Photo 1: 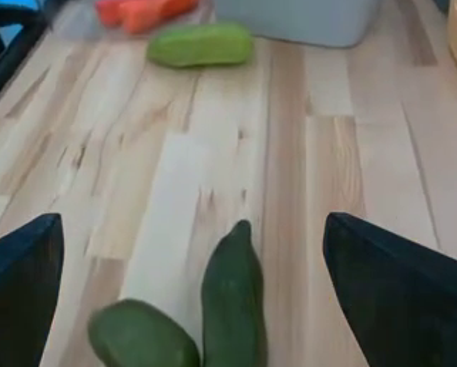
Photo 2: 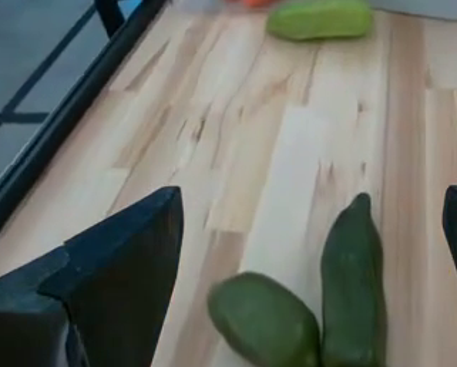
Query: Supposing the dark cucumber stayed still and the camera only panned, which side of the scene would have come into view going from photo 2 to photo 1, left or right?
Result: right
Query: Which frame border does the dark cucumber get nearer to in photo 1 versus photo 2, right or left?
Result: left
